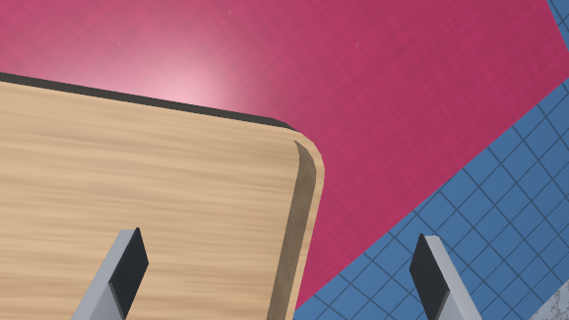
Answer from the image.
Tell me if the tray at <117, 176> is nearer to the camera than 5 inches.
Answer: no
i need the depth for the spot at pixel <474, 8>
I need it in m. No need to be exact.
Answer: The spot at pixel <474, 8> sits about 0.23 metres away.
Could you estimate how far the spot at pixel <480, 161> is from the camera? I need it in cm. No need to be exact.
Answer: Somewhere near 27 centimetres.
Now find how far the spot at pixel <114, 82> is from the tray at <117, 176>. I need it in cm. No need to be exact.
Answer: Roughly 6 centimetres in a straight line.
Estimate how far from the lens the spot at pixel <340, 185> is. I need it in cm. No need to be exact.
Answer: 25 centimetres.
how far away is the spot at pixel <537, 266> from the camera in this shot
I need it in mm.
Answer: Approximately 312 millimetres.
